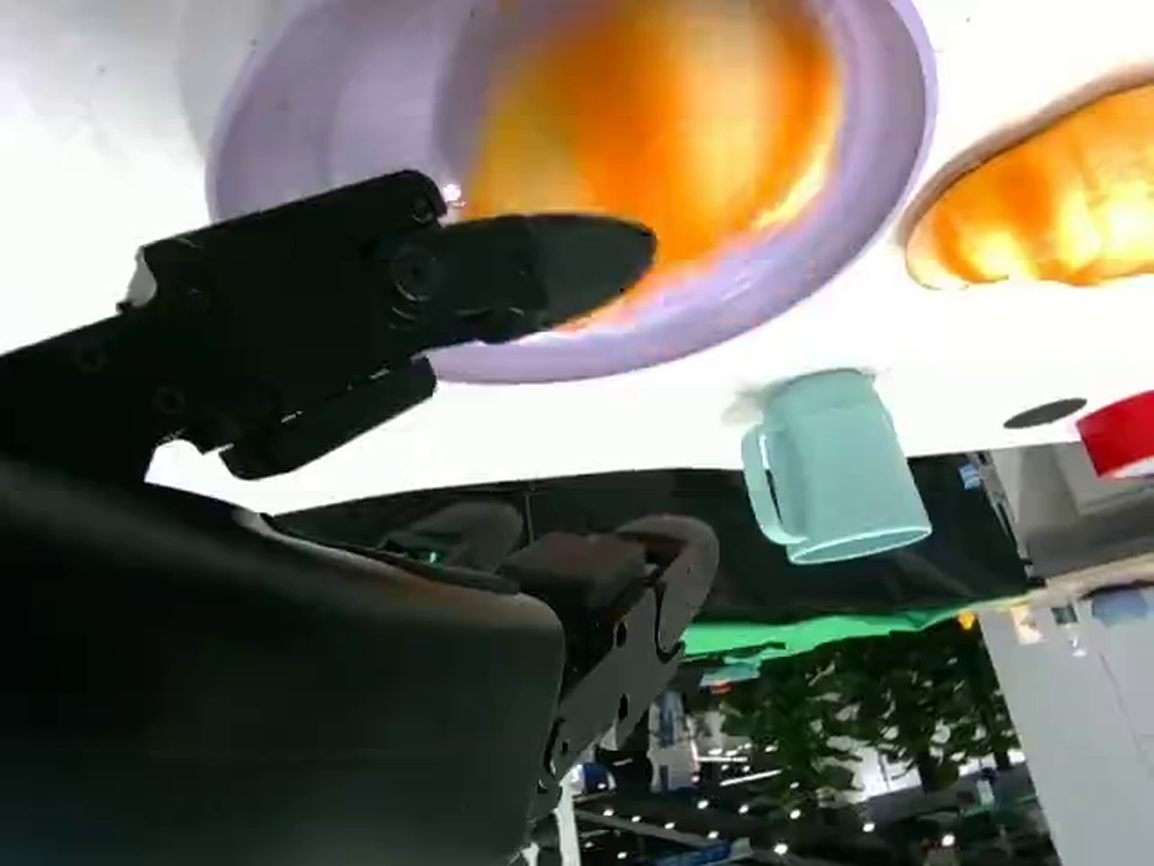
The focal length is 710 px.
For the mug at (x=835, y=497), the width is 9 cm.
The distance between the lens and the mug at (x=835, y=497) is 38 cm.
